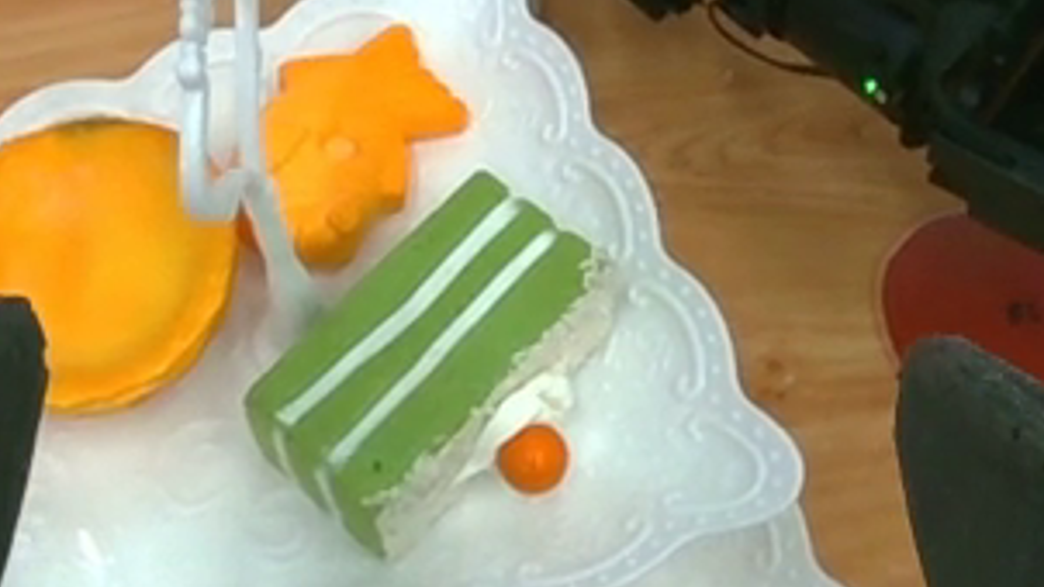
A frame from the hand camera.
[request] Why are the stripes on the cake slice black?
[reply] They're white, not black.
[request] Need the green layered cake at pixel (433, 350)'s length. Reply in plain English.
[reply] Measured along its longest side, the green layered cake at pixel (433, 350) is about 6.6 centimetres.
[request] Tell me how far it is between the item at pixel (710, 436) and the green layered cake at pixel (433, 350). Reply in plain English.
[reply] From the item at pixel (710, 436) to the green layered cake at pixel (433, 350) it is 5.6 centimetres.
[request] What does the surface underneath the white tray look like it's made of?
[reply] It looks like wood, with a visible brown grain.
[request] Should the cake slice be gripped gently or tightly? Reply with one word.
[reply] Gently
